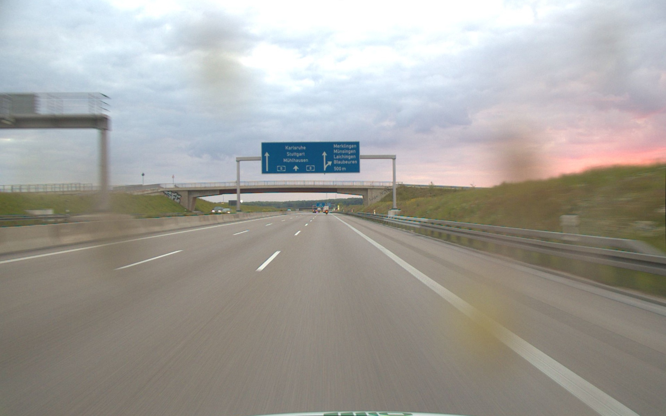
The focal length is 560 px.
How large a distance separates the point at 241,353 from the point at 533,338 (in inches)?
136

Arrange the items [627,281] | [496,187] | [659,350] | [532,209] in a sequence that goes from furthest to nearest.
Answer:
[496,187], [532,209], [627,281], [659,350]

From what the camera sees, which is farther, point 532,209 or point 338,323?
point 532,209

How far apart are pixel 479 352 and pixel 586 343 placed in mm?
1412

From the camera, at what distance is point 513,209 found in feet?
100

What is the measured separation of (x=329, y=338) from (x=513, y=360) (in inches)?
83.1

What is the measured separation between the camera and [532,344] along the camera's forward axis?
253 inches

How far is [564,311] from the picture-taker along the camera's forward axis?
8.51m

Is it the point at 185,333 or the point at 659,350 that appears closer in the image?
the point at 659,350

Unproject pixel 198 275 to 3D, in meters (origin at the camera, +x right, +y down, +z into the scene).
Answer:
(-3.22, 1.55, 12.89)

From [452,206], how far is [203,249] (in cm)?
2772

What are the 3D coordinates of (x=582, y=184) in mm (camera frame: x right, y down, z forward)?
(11909, -935, 27280)

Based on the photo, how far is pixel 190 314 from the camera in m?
8.23

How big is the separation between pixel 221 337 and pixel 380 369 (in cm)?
218

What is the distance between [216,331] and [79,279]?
20.8 feet

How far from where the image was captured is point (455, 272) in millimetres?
13811

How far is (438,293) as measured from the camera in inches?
405

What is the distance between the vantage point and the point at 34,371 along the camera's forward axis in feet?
17.1

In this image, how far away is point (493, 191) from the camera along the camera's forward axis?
4126 centimetres

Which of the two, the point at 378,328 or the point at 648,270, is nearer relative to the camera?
the point at 378,328

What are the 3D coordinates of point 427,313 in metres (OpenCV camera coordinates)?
(1.32, 1.53, 8.24)

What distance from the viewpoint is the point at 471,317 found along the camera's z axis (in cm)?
800

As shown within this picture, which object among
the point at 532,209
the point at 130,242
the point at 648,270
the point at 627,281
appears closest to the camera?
the point at 648,270
